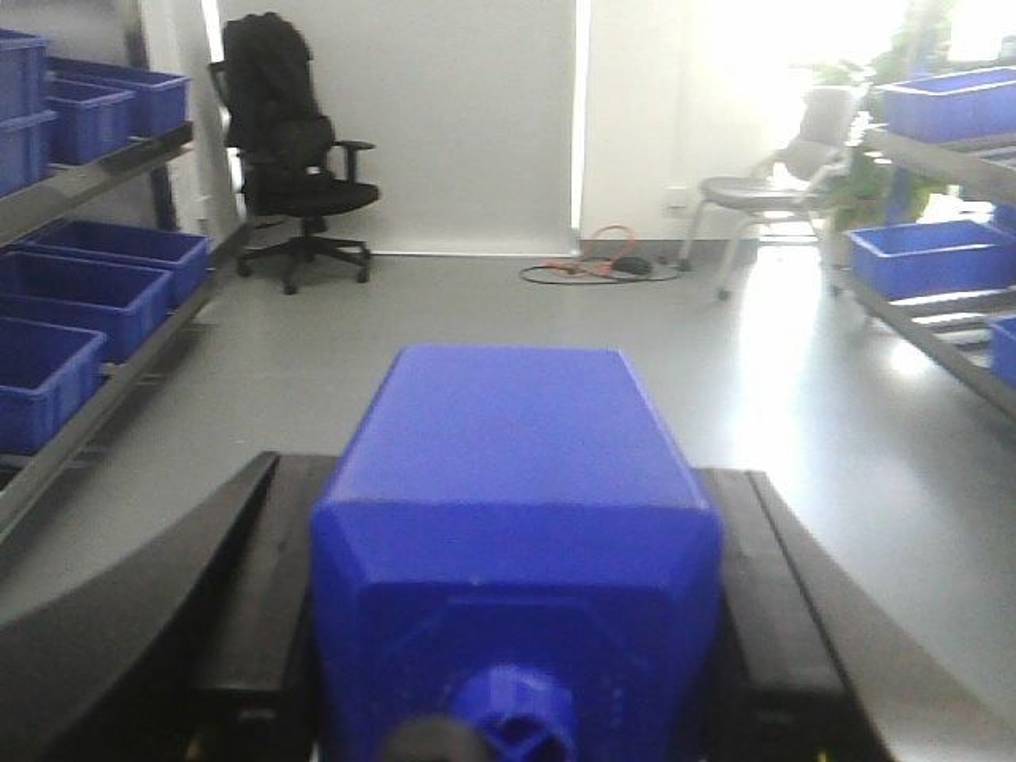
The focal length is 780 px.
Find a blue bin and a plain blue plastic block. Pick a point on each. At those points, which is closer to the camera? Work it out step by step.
Blue bin: pixel (43, 408), depth ≈ 172.1 cm
Plain blue plastic block: pixel (516, 531), depth ≈ 7.7 cm
Compare the depths: 7.7 < 172.1
Closer to the camera: plain blue plastic block
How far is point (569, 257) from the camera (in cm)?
373.6
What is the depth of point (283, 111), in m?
3.282
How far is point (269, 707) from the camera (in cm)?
7.3
